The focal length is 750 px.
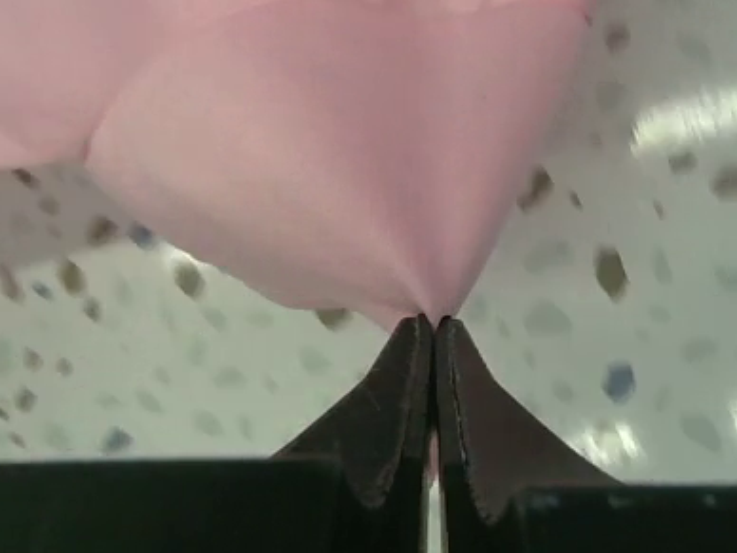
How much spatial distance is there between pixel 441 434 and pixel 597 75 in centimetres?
24.6

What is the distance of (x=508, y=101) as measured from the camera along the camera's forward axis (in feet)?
0.75

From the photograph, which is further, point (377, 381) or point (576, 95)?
point (576, 95)

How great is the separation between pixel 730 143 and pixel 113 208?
0.966ft

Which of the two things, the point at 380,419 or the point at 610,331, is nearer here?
the point at 380,419

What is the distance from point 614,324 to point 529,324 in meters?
0.04

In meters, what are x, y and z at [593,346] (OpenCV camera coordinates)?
(0.095, 0.029, 0.308)

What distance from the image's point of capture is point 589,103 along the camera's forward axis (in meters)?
0.30

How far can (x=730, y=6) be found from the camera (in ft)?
0.91

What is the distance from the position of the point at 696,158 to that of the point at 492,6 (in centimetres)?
11.5

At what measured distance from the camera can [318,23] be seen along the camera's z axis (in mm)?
249

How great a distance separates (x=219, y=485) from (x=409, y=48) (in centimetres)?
22.2

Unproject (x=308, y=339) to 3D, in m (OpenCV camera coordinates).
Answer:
(-0.027, 0.029, 0.356)

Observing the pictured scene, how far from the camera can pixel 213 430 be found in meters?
0.38

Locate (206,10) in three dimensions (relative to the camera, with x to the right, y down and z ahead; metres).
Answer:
(-0.056, -0.092, 0.261)

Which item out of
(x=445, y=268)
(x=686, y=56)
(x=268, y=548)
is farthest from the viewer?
(x=686, y=56)

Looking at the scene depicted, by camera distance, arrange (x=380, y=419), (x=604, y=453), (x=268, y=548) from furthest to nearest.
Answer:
(x=604, y=453), (x=380, y=419), (x=268, y=548)

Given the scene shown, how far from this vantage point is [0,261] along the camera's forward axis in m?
0.42

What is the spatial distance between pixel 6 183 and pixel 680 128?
34.3 centimetres

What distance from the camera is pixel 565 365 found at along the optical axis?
0.31 m

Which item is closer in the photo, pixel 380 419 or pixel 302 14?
pixel 380 419

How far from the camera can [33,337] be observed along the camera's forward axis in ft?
1.36

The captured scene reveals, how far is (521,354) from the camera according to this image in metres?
0.32
